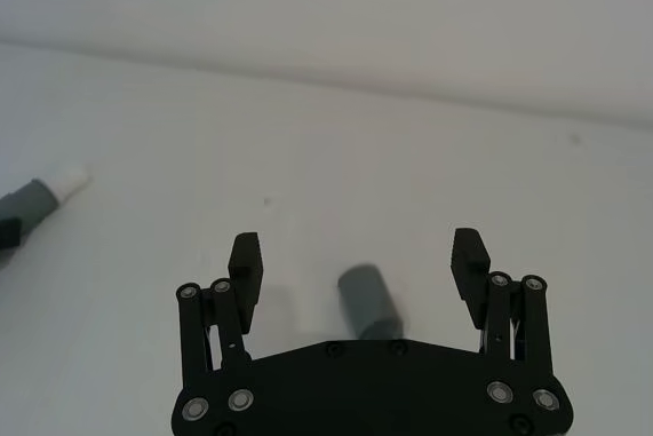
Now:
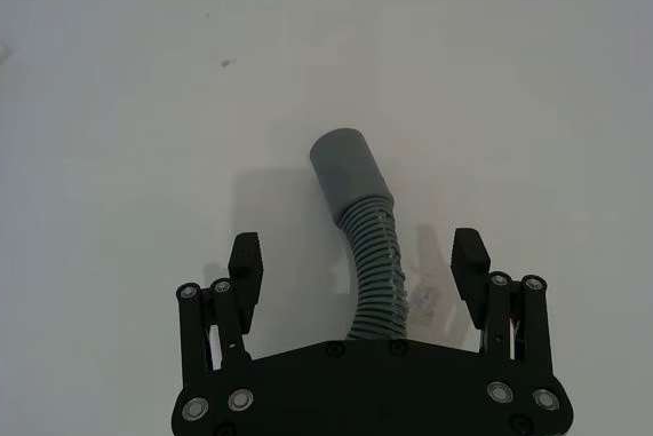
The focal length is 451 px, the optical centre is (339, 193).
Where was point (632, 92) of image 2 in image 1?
[587, 244]
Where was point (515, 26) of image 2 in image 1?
[495, 187]
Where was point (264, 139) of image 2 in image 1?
[298, 267]
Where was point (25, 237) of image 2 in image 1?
[97, 339]
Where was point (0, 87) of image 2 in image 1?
[81, 210]
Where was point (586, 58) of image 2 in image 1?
[550, 216]
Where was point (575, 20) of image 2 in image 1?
[541, 185]
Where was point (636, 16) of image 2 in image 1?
[587, 185]
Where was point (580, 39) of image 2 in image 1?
[545, 200]
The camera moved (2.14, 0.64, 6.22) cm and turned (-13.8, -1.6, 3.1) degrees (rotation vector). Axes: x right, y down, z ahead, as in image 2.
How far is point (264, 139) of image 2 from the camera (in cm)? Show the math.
Match in image 1: (298, 267)
Lens distortion: small
With the camera's turn undone = (298, 267) rotated by (13.8, 1.6, -3.1) degrees = (312, 159)
Disparity in x = 312 - 264 = 48 px
Pixels from centre = 312 - 339 = -27 px
Depth = (focal length × move right - pixels from centre × move ahead) / disparity = (451 × 2.14 - (-27) × 6.22) / 48 = (965.14 - (-167.94)) / 48 = 1133.08 / 48 = 23.6 cm
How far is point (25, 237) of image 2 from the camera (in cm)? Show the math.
Match in image 1: (97, 339)
Lens distortion: small
With the camera's turn undone = (97, 339) rotated by (13.8, 1.6, -3.1) degrees = (129, 236)
Disparity in x = 129 - 25 = 104 px
Pixels from centre = 129 - 339 = -210 px
Depth = (focal length × move right - pixels from centre × move ahead) / disparity = (451 × 2.14 - (-210) × 6.22) / 104 = (965.14 - (-1306.2)) / 104 = 2271.34 / 104 = 21.8 cm
